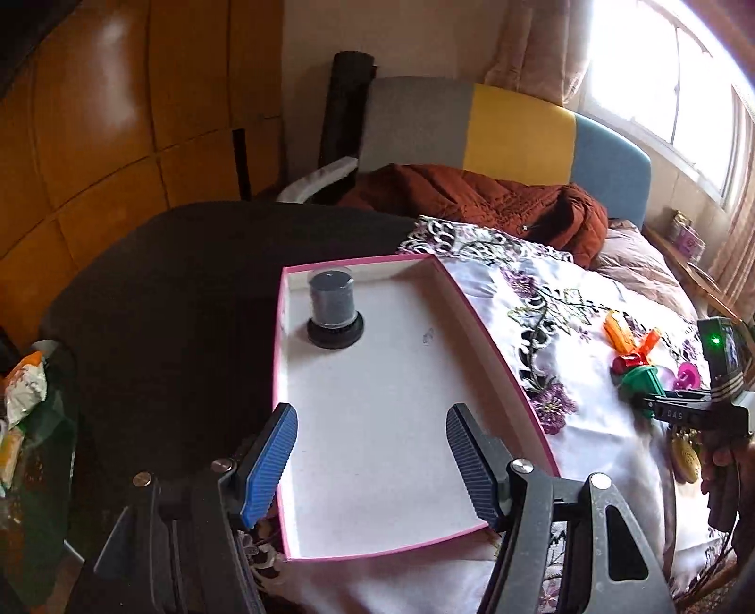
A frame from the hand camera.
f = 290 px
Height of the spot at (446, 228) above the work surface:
1.7 centimeters
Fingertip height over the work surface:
9.3 centimeters
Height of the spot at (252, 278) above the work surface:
0.0 centimeters
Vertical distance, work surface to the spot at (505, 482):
13.1 centimeters
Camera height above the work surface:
21.0 centimeters
